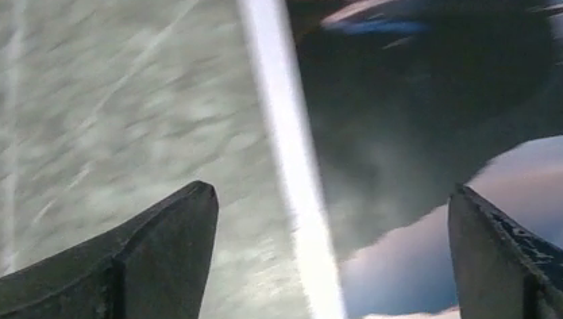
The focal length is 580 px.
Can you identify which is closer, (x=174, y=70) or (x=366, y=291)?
(x=174, y=70)

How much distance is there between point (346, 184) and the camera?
296 millimetres

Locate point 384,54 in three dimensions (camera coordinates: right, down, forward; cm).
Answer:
(5.0, -5.0, 27.3)

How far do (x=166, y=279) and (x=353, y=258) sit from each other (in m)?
0.203

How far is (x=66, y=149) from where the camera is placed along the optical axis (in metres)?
0.305

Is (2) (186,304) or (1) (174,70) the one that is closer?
(2) (186,304)

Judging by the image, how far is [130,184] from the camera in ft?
1.009

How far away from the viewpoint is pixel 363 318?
31.6 cm

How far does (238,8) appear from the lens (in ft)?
0.905

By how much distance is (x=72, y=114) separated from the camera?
0.300m

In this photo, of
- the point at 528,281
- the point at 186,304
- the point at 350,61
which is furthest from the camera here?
the point at 350,61

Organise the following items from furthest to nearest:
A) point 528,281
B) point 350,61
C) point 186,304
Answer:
point 350,61
point 186,304
point 528,281

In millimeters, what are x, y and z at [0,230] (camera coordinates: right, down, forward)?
(-143, 36, 321)

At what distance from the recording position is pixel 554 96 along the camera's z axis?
0.269m

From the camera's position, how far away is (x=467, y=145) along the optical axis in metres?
0.281

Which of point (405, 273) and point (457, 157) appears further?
point (405, 273)

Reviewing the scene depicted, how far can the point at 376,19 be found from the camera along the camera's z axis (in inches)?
10.58

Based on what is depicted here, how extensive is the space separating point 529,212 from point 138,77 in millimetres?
208

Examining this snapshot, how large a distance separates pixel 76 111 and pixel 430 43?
0.176 m

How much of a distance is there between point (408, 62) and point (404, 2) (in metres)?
0.029

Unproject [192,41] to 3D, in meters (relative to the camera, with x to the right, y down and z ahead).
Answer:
(-0.042, -0.057, 0.283)

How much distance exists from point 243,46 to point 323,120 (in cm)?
5.2

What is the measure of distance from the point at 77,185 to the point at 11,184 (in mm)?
34
